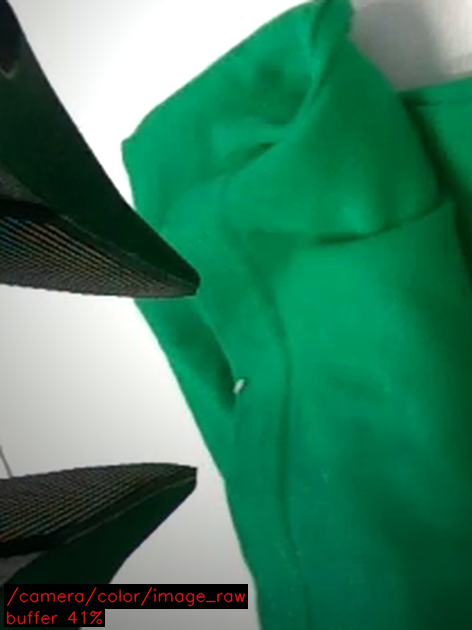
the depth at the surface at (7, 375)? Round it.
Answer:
The camera is 45 centimeters from the surface at (7, 375).
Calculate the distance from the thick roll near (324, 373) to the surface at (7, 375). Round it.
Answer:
27 centimeters
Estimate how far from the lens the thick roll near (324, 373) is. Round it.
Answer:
Roughly 22 centimeters from the viewpoint.
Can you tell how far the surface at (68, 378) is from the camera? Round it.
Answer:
41 centimeters from the camera.
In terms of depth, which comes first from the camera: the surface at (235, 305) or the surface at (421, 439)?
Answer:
The surface at (421, 439) is closest.
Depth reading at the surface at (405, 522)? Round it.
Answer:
Its depth is about 21 centimeters.
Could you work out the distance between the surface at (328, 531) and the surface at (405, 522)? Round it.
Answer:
Just about 2 centimeters.
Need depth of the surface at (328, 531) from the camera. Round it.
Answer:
The surface at (328, 531) sits about 22 centimeters away.
